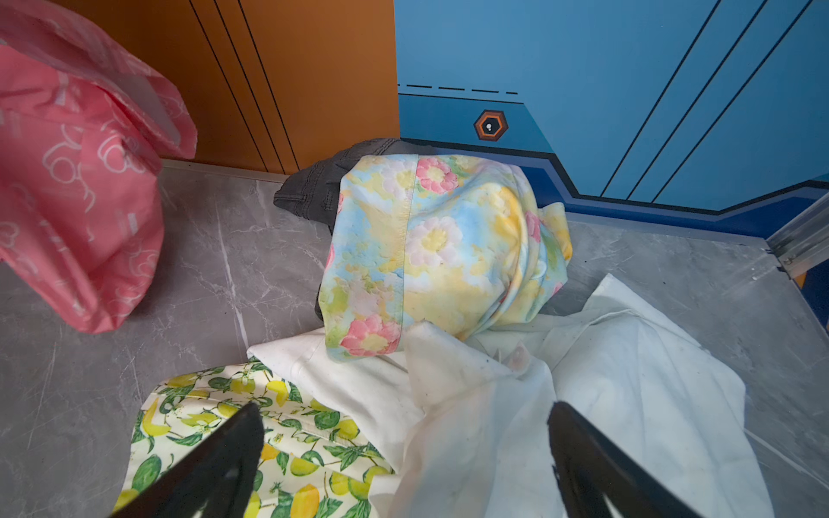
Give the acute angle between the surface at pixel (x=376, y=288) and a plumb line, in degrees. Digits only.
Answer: 83
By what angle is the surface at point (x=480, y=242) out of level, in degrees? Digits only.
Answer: 23
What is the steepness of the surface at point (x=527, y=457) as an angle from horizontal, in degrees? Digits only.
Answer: 9
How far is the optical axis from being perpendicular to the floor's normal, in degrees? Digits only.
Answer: 54
